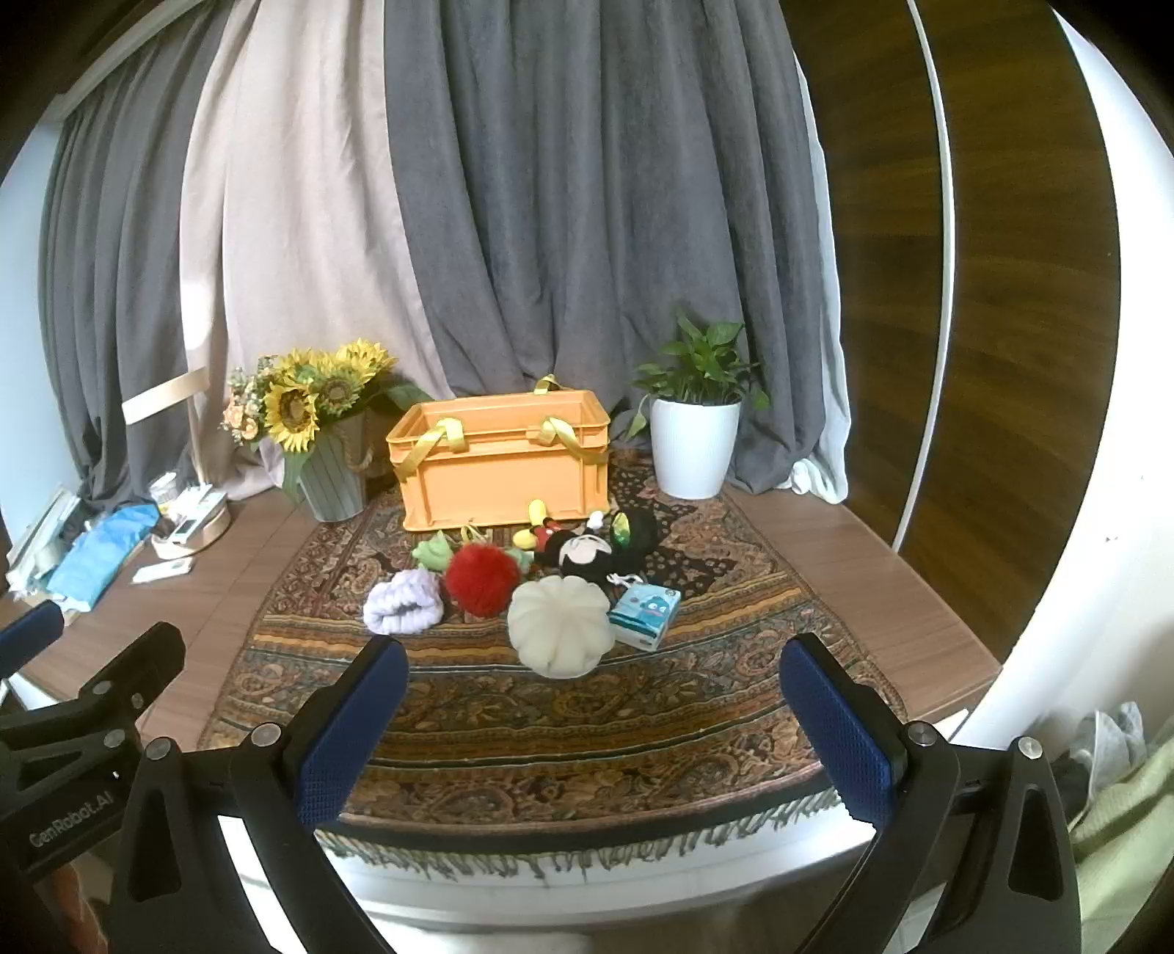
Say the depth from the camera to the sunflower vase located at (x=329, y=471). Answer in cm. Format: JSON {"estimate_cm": 60.9}
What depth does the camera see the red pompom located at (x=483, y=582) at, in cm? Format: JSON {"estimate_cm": 45.5}
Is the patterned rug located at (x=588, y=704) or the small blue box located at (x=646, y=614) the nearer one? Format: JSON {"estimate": "patterned rug"}
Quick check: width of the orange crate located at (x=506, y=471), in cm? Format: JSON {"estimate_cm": 28.3}
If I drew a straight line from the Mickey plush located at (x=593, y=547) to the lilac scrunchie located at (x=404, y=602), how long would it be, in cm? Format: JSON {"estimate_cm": 21.1}
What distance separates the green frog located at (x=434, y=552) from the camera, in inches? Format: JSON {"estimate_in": 20.1}
